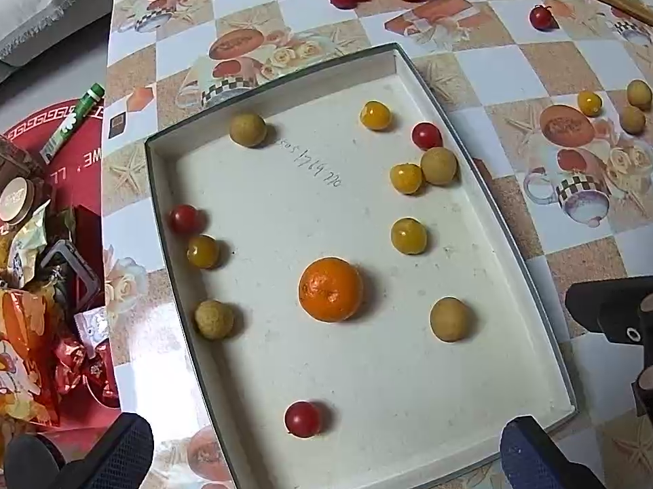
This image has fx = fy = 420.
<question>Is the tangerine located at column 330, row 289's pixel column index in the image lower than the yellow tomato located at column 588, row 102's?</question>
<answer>yes</answer>
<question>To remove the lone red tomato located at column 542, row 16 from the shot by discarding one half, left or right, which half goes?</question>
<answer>right</answer>
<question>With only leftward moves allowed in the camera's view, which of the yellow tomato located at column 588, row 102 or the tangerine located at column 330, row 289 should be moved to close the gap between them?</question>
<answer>the yellow tomato</answer>
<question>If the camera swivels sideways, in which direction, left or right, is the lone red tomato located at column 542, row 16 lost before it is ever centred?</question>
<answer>left</answer>
